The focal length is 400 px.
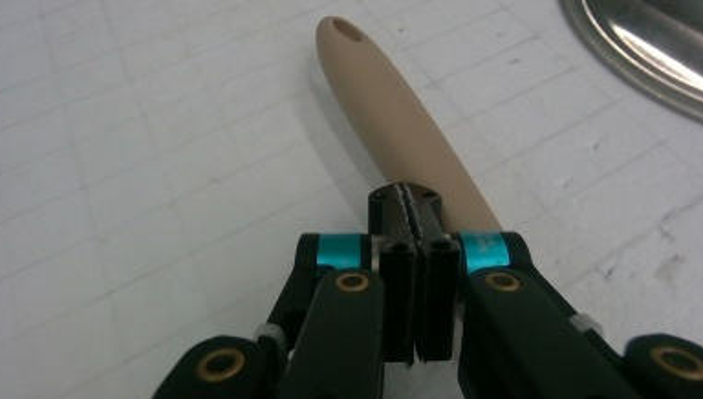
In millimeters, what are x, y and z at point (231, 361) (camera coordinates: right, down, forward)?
(-16, 22, 55)

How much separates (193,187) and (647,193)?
0.450 feet

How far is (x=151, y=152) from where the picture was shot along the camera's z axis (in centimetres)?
13.2

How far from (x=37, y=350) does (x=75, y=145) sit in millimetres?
67

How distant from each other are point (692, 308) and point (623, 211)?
2.9cm

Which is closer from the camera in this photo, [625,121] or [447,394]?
[447,394]

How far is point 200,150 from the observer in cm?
13.1

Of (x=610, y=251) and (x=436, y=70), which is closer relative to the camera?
(x=610, y=251)

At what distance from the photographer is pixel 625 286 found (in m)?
0.102

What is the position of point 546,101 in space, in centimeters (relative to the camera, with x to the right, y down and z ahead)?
(6.7, -3.3, 13.4)

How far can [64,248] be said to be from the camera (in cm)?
11.7

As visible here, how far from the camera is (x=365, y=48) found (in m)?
0.121

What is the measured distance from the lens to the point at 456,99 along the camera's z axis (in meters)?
0.137

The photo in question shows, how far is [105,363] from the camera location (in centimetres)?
10.0

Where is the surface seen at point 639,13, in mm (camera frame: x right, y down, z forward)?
(107, -69, 145)

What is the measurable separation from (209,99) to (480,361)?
123 millimetres

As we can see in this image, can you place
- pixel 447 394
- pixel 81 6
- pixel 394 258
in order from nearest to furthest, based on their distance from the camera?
pixel 394 258
pixel 447 394
pixel 81 6

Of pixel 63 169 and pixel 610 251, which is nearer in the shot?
pixel 610 251

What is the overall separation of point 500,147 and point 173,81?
0.388ft

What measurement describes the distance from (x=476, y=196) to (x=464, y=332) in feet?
0.121

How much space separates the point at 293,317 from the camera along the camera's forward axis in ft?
0.224

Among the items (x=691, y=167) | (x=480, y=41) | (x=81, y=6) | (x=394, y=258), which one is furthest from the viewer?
(x=81, y=6)

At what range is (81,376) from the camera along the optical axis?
0.099 meters
